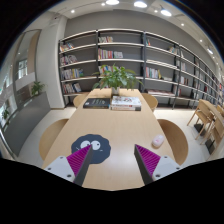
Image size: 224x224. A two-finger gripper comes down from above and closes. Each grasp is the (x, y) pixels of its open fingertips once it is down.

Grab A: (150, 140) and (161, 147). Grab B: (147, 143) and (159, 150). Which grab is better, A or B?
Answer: A

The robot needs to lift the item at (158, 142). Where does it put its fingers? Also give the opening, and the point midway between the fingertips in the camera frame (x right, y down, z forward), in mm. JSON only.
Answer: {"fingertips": [[153, 138], [163, 145]], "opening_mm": 79, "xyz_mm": [267, 173, 438]}

